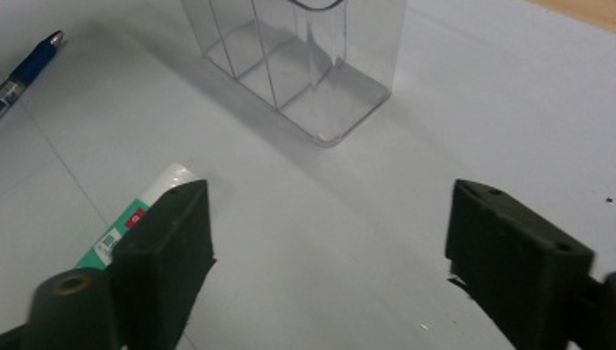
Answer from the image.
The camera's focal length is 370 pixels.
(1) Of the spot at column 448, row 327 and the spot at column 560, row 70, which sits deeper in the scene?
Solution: the spot at column 560, row 70
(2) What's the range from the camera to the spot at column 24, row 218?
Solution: 7.8 inches
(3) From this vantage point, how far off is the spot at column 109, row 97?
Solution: 9.7 inches
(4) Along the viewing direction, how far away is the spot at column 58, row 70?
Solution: 10.4 inches
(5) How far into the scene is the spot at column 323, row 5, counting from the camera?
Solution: 11.0 inches
